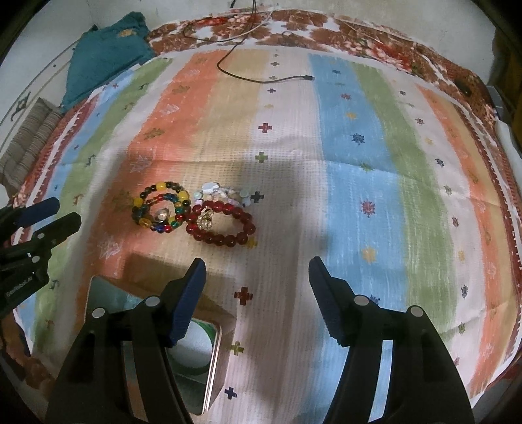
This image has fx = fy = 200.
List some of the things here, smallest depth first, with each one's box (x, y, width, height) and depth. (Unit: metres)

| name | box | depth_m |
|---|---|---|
| multicolored bead bracelet | [132, 181, 60, 53] | 0.225 |
| multicolored bead bracelet | [186, 200, 70, 47] | 0.227 |

